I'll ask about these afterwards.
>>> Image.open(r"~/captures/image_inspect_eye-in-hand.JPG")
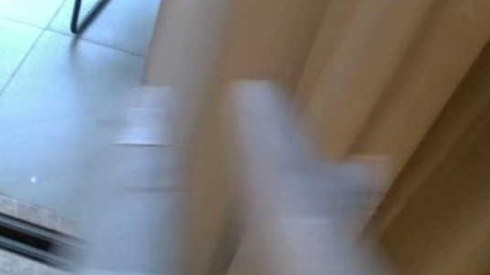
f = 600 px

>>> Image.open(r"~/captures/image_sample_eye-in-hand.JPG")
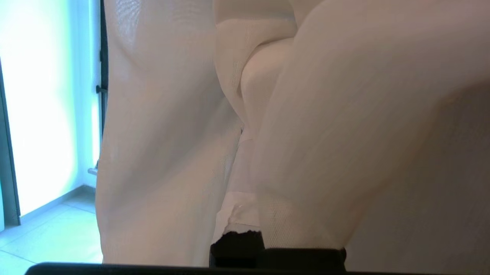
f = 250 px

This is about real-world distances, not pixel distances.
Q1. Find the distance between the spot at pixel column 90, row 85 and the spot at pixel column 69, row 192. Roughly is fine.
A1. Around 1.0 m

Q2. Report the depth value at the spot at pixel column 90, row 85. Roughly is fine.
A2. Around 2.2 m

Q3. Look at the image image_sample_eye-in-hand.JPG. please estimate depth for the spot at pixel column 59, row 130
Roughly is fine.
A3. Around 2.1 m

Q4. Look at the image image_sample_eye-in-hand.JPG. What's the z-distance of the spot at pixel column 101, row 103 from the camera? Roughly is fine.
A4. Around 2.3 m

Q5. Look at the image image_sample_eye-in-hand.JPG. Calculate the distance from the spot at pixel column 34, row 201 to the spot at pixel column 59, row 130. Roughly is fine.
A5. Around 0.6 m

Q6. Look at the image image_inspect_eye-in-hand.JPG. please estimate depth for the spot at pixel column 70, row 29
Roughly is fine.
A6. Around 1.7 m

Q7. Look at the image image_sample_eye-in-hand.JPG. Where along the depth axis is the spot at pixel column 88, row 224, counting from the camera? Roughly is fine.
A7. Around 2.1 m

